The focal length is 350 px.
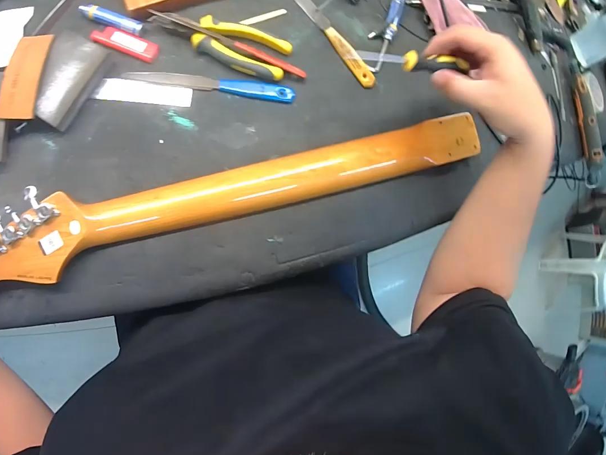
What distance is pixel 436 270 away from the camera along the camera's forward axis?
1.377 ft

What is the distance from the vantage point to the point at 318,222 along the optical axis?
380 mm

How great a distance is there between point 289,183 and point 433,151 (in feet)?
0.617

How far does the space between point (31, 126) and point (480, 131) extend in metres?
0.569

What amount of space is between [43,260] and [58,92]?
17.5cm

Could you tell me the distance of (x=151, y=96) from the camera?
323mm

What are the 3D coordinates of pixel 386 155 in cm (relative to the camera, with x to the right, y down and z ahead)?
(9.5, -7.7, 37.4)

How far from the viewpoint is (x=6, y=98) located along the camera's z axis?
0.774 ft

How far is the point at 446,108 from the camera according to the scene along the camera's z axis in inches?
16.88

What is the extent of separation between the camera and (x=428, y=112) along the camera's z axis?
42.3 centimetres

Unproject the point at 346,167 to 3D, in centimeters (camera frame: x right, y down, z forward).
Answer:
(4.7, -6.1, 35.9)

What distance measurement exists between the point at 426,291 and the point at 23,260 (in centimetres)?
46.8

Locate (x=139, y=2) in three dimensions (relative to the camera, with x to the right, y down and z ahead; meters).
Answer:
(-0.168, -0.246, 0.289)

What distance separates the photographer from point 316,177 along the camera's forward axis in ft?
1.145

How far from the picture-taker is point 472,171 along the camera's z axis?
0.438 metres

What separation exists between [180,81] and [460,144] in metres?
0.346

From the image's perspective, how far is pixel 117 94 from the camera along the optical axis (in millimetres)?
317

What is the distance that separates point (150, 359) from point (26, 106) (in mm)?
280

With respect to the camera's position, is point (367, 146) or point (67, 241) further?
point (367, 146)
